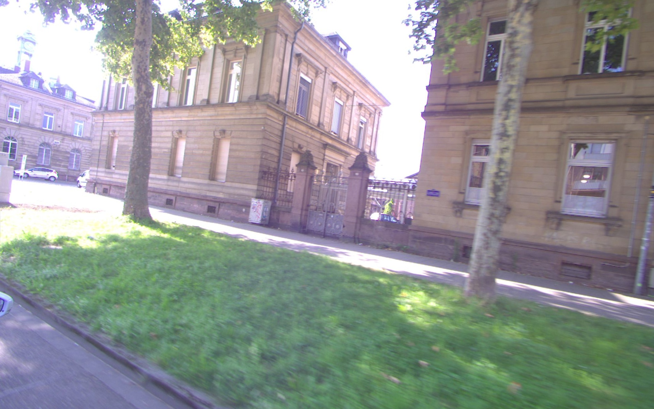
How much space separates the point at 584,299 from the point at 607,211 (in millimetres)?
3699

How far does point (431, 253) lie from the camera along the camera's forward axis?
11.3m

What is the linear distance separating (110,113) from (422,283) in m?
24.0

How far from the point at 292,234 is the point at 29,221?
7626 mm

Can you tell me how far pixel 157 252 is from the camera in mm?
6571

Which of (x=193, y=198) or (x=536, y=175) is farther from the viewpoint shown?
(x=193, y=198)

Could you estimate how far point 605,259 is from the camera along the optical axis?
895 centimetres

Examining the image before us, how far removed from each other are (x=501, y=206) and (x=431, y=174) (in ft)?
20.2

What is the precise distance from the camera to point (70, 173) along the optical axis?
4521cm

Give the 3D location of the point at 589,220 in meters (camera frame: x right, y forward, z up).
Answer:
(7.10, 9.14, -0.19)

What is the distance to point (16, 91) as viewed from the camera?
40.0 m

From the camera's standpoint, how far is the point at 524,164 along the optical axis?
396 inches

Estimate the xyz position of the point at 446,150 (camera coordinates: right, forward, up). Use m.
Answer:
(3.94, 11.23, 2.02)

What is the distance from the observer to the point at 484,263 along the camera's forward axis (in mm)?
5512

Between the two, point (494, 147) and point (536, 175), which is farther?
point (536, 175)

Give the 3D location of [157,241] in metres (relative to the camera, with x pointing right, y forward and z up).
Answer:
(-3.78, 7.42, -0.59)

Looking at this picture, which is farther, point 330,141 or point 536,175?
point 330,141

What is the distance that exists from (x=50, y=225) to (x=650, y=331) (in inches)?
467

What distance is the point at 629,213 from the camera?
878cm

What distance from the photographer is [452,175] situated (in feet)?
36.3

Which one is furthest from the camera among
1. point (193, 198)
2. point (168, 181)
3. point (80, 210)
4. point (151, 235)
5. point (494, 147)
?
point (168, 181)

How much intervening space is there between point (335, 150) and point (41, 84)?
43860mm

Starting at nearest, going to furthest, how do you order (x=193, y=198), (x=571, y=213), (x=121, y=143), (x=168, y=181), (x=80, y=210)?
(x=571, y=213) < (x=80, y=210) < (x=193, y=198) < (x=168, y=181) < (x=121, y=143)
